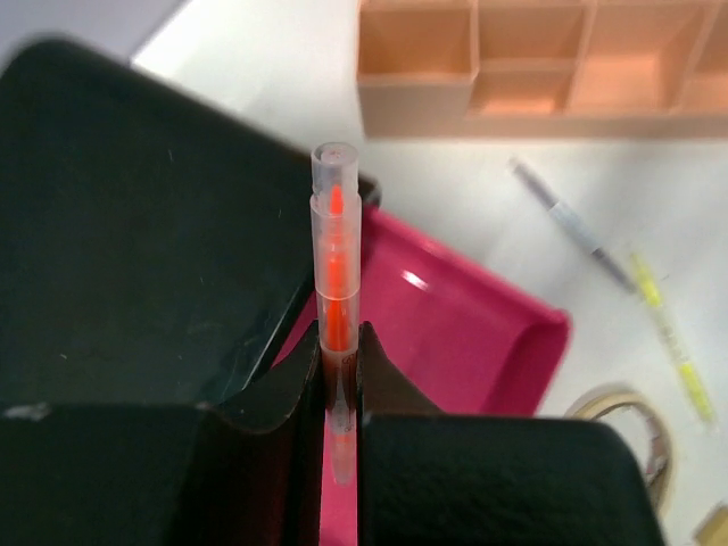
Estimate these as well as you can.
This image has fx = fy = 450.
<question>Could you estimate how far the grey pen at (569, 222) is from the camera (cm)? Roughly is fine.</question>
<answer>It's about 37 cm away.</answer>
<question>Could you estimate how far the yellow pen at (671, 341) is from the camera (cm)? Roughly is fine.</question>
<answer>It's about 34 cm away.</answer>
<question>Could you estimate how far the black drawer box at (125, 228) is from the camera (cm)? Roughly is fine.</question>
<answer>It's about 19 cm away.</answer>
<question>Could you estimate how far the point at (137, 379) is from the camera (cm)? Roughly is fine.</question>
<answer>It's about 18 cm away.</answer>
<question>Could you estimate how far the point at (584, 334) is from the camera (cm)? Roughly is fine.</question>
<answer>It's about 35 cm away.</answer>
